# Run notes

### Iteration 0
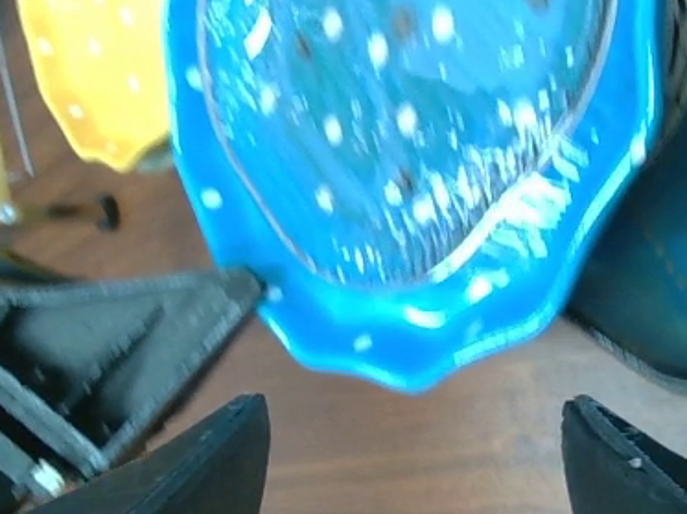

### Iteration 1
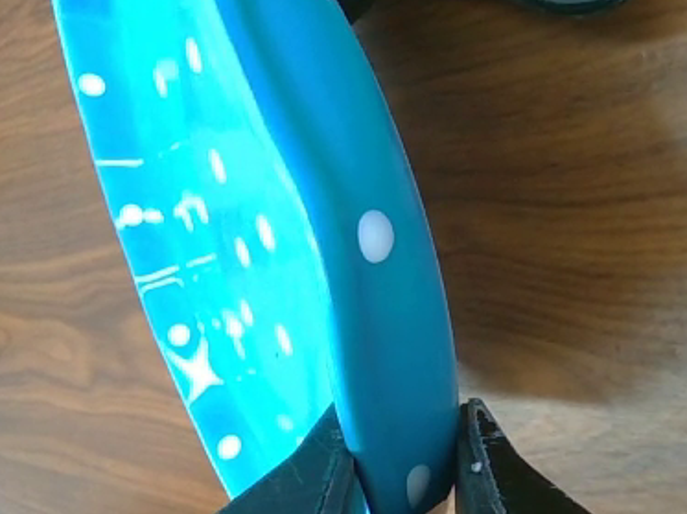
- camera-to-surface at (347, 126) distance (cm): 10.7

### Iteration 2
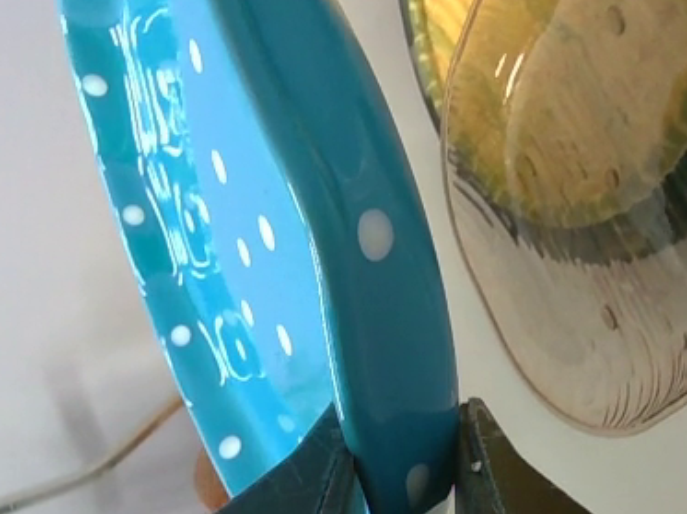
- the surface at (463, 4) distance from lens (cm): 29.7
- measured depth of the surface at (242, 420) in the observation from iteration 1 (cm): 24.2
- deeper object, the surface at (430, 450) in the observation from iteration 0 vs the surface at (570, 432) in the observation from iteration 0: surface at (430, 450) in the observation from iteration 0
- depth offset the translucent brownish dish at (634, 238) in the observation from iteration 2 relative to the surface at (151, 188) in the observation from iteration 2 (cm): -4.0
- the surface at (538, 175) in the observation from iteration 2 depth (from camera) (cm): 25.7
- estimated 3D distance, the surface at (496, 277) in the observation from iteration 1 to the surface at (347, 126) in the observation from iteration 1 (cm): 15.1
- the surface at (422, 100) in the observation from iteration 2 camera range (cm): 34.3
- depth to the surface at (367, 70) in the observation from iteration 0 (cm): 22.2
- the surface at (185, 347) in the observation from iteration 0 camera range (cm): 25.8
